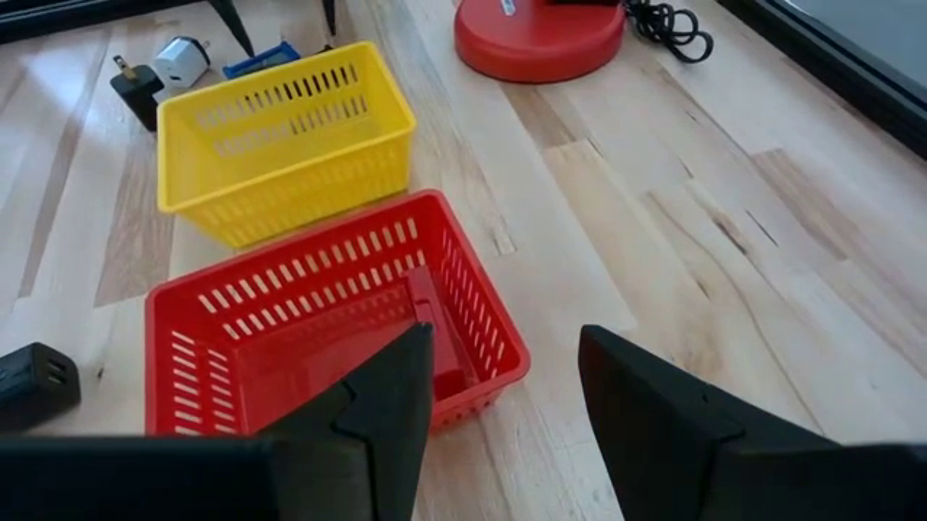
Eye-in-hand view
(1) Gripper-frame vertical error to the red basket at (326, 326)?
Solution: The gripper should go 72 mm down.
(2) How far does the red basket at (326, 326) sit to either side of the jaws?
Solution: I'd say 89 mm to the left.
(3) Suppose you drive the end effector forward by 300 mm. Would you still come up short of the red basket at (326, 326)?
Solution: No.
